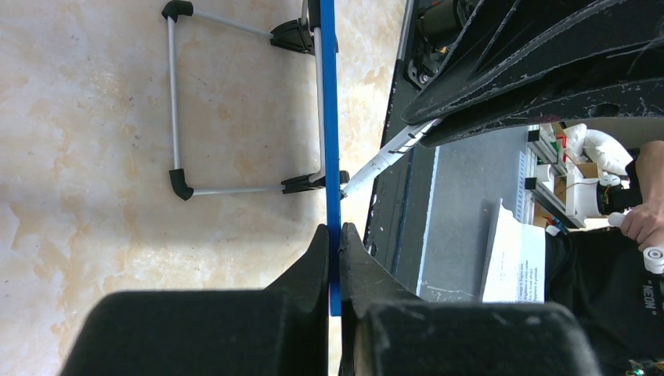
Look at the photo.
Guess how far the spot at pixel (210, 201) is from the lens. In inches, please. 11.2 inches.
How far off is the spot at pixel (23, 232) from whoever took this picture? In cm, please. It's about 20.4 centimetres away.
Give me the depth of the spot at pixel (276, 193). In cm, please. The depth is 33.0 centimetres.
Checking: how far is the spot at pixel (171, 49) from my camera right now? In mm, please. It's roughly 267 millimetres from the lens.
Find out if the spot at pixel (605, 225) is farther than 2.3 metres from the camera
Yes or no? no
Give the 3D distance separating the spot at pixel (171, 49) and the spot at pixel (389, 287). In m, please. The distance is about 0.271 metres.
